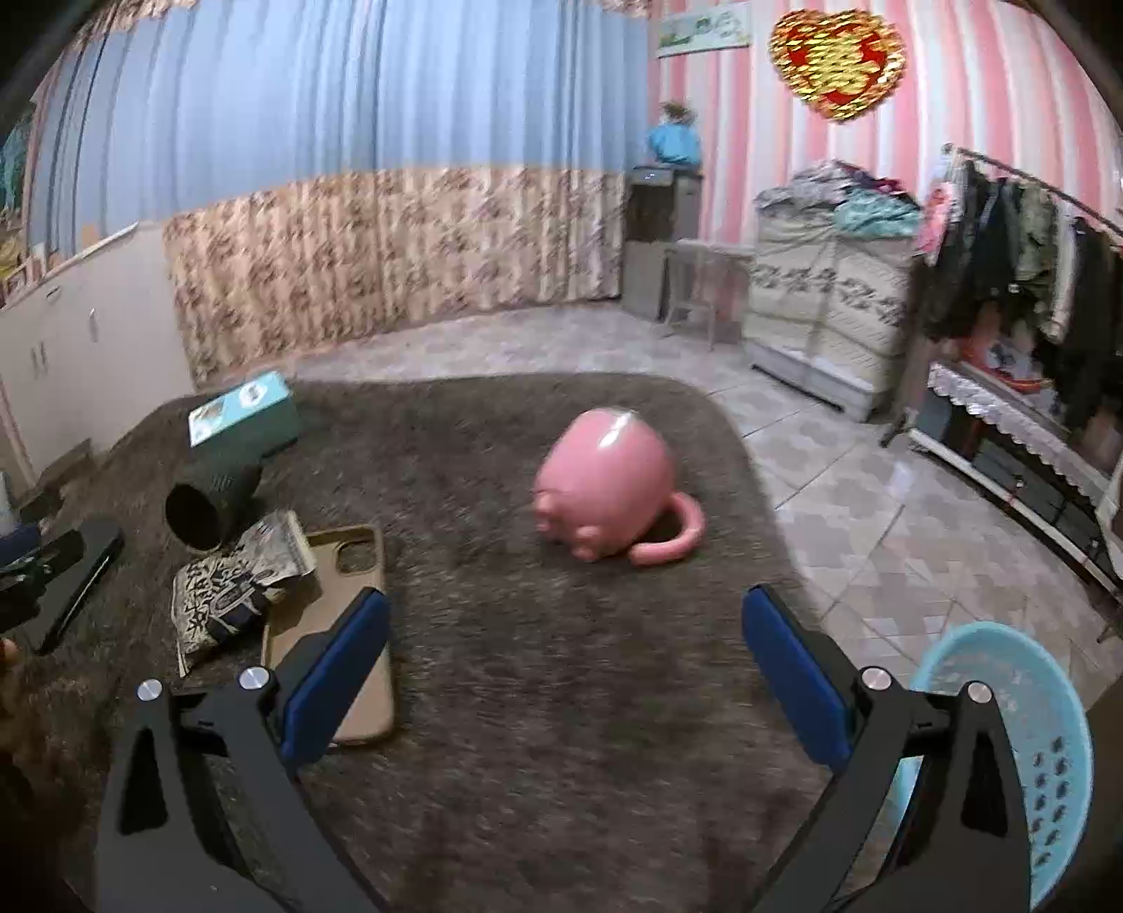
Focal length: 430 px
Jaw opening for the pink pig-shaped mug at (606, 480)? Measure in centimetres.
Approx. 10.4 centimetres.
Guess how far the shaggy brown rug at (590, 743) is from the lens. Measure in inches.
Approx. 6.4 inches.
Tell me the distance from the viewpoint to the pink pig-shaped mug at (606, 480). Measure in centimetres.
Approx. 23.9 centimetres.
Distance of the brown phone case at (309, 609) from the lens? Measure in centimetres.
Approx. 21.0 centimetres.
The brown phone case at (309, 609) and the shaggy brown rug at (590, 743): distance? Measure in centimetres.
Approx. 17.1 centimetres.
